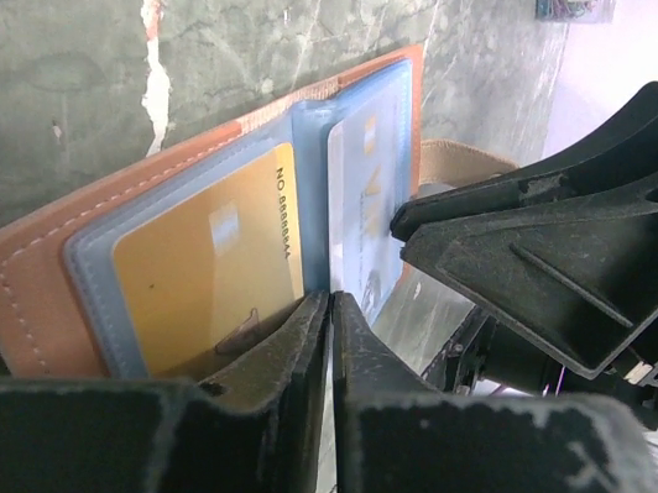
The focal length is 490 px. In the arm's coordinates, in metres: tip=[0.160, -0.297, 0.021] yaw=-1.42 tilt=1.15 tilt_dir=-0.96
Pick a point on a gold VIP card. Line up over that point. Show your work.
Gold VIP card: pixel (212, 267)
Going straight down, the gripper lands at: (306, 293)
Error right in the picture ≈ -0.048 m
Error up in the picture ≈ 0.036 m
Picture right, in the arm's axes = (cos(yaw), sin(yaw)) = (cos(-1.42), sin(-1.42)) = (0.150, -0.989)
Picture up, in the arm's axes = (-sin(yaw), cos(yaw)) = (0.989, 0.150)
Move = error right * picture right + error up * picture up = -0.048 * (0.150, -0.989) + 0.036 * (0.989, 0.150) = (0.028, 0.053) m
Target = tip + move = (0.160, -0.297) + (0.028, 0.053) = (0.188, -0.244) m
Length of the move = sqrt(0.028^2 + 0.053^2) = 0.060 m
Already lined up (within 0.02 m)? 0.060 >= 0.02, so no
